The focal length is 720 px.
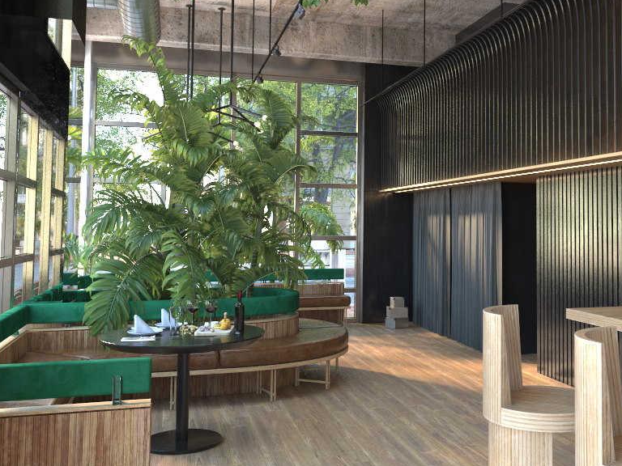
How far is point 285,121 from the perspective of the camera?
24.6ft

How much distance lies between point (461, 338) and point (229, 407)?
3985mm

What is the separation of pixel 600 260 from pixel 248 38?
19.9 ft

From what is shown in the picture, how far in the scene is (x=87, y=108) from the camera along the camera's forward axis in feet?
34.0

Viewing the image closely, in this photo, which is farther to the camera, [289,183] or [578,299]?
[289,183]

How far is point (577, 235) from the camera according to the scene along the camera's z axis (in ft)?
21.2

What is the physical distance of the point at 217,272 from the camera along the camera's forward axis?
7.13 m

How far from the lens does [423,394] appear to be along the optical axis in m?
6.46

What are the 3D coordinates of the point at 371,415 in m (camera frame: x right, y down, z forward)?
(0.49, 1.45, 5.80)

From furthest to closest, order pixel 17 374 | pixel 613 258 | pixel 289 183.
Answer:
pixel 289 183 > pixel 613 258 > pixel 17 374

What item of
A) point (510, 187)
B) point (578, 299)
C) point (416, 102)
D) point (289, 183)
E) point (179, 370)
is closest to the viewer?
point (179, 370)

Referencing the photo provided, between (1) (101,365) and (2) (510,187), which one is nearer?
(1) (101,365)

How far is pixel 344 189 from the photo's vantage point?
11303 millimetres

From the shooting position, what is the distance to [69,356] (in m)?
6.09

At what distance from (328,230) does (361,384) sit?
15.1ft

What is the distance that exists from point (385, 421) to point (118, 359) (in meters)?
2.56

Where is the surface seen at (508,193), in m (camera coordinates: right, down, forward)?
(2.32, -0.46, 8.26)

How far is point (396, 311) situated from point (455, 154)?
3.17 metres

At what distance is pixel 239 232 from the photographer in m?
7.24

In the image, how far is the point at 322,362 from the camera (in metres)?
8.04

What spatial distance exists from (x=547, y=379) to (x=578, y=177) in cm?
202

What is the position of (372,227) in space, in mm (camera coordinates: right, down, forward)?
(948, -81, 11154)

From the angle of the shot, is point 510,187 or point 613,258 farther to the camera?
point 510,187
